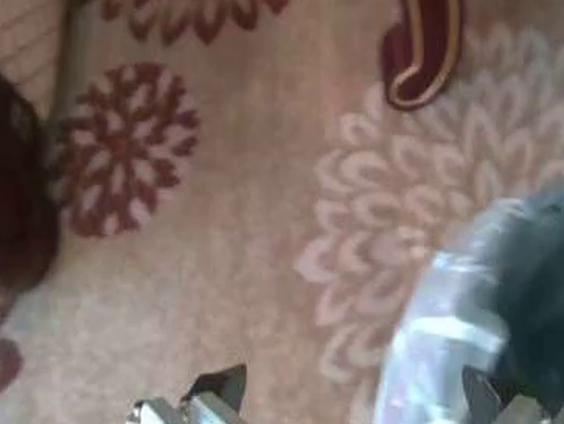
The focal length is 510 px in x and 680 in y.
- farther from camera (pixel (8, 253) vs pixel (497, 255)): pixel (8, 253)
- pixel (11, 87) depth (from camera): 65.1 centimeters
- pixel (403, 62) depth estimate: 60.8 centimeters
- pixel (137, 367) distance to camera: 62.2 centimeters
